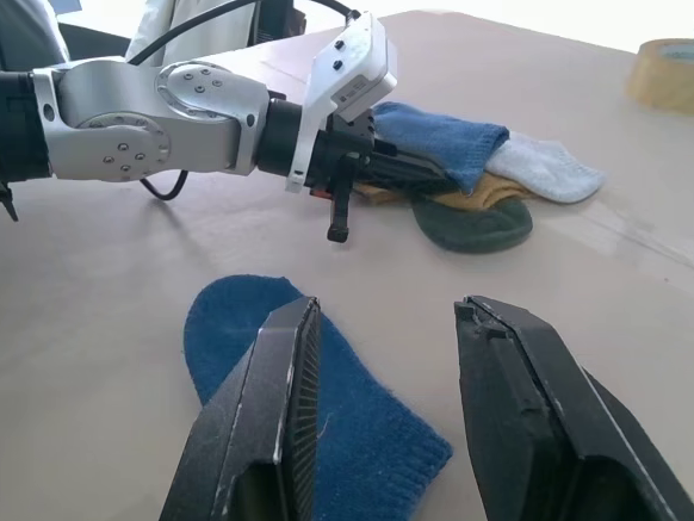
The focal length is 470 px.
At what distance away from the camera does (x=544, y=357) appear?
0.070m

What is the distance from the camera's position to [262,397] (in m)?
0.065

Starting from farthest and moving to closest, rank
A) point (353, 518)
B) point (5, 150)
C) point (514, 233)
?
point (514, 233), point (5, 150), point (353, 518)

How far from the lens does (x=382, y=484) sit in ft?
0.591

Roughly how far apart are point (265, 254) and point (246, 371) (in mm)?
241

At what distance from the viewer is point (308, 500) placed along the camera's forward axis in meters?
0.070

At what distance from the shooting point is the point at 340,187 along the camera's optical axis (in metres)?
0.305

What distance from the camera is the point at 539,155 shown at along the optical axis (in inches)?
14.71

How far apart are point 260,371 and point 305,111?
0.729 feet

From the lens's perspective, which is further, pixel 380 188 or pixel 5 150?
pixel 380 188

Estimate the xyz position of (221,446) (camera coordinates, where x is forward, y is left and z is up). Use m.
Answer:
(0.060, 0.016, -0.024)

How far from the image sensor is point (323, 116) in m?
0.269

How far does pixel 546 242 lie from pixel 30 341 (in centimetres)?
31.7

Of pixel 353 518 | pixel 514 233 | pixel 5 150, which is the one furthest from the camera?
pixel 514 233

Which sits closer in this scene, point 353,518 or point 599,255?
point 353,518

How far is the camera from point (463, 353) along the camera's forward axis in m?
0.090

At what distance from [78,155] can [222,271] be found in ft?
0.335

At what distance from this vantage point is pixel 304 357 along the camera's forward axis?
7.5 centimetres

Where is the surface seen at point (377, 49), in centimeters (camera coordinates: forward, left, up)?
(25.2, -1.6, 11.3)

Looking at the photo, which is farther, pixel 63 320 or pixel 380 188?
pixel 380 188

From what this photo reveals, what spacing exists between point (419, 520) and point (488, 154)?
262mm

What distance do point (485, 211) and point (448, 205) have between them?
26mm

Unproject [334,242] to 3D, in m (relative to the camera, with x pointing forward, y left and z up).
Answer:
(0.316, 0.008, 0.012)
